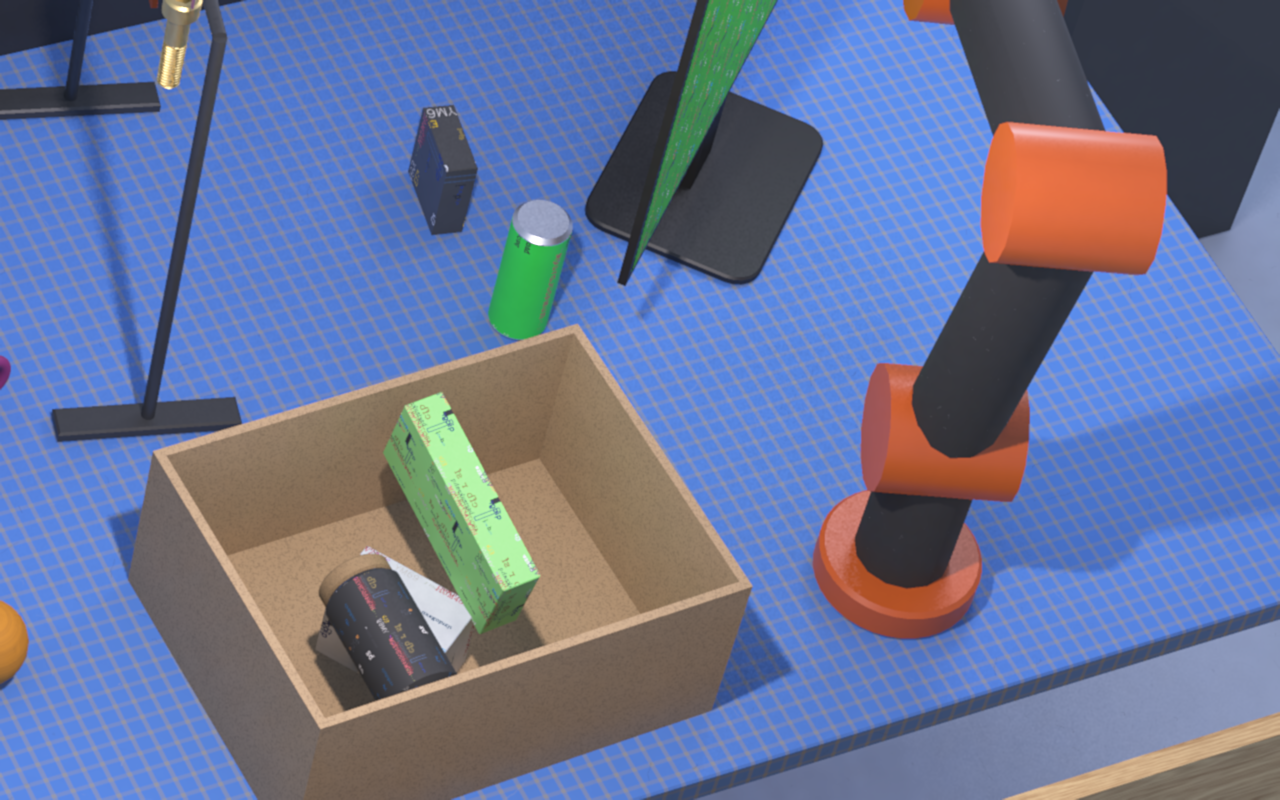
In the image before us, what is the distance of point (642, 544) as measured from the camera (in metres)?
4.588

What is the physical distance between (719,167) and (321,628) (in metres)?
0.697

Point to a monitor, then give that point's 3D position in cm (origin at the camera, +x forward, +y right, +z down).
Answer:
(706,158), at (497.5, 6.1, -22.0)

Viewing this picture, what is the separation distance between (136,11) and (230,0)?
9.7 centimetres

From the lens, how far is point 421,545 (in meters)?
4.630

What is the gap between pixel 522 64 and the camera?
5.025 m

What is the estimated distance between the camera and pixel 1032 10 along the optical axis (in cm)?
436.0

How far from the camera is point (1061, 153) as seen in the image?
13.681 ft

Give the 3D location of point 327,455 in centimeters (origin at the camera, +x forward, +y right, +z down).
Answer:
(454.3, -26.0, 4.6)

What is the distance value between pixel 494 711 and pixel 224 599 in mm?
235

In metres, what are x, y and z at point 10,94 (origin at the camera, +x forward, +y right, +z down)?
(4.863, -0.561, -0.272)

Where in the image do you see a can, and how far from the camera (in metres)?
(530, 269), 4.730 metres

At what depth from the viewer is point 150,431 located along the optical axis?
182.98 inches

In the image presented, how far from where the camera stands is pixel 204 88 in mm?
4345

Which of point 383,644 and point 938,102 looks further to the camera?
point 938,102

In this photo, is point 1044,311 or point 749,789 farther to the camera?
point 749,789

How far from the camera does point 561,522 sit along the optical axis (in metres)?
4.676

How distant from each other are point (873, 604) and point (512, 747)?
1.226 ft

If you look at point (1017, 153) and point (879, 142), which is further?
point (879, 142)
